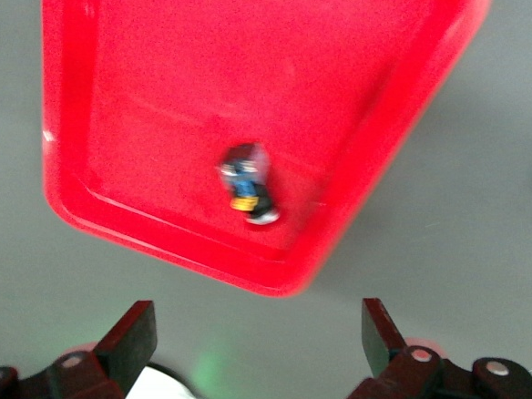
the red tray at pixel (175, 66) depth along approach from the jaw tips: 12.7 centimetres
the red tray side relative to gripper (left/right): left
gripper-frame vertical shift to the red tray: up 14.9 centimetres
